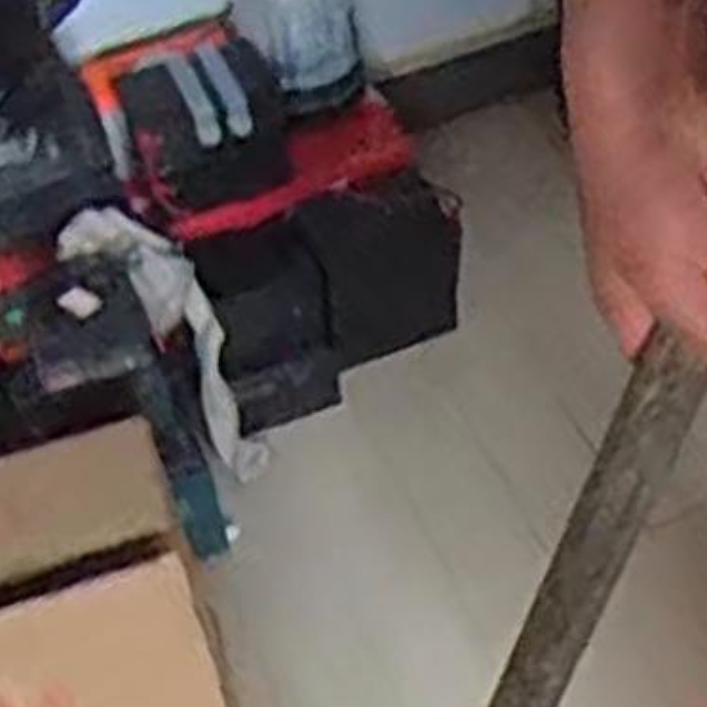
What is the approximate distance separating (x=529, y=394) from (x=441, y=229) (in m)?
0.25

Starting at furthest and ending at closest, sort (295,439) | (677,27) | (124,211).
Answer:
(295,439) > (124,211) > (677,27)

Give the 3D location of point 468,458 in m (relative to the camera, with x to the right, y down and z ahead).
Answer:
(0.133, 0.121, 1.648)

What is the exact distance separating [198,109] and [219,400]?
0.28 meters

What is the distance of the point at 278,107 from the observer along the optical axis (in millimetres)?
1401

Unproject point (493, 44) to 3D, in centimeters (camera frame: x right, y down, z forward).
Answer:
(16.5, -36.6, 166.0)

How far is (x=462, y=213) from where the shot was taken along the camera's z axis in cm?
153.4

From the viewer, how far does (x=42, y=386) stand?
1238mm

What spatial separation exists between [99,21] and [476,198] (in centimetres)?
44.6

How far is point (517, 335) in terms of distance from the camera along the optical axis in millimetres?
1637

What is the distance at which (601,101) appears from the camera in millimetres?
501

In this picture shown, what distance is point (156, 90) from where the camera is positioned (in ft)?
4.57

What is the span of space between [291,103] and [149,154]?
0.15 m

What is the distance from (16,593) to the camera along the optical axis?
985 mm

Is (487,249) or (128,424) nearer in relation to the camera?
(128,424)

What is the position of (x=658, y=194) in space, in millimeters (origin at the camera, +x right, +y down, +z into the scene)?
(110, -57, 504)

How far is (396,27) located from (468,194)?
19.8 cm

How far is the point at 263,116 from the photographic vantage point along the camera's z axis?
1405 mm

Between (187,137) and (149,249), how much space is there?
115 mm

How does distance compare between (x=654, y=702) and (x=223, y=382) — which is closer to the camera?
(x=654, y=702)

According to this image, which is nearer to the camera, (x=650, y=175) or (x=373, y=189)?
(x=650, y=175)

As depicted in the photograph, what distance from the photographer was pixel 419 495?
1627mm

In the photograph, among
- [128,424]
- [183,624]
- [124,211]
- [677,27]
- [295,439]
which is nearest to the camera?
[677,27]
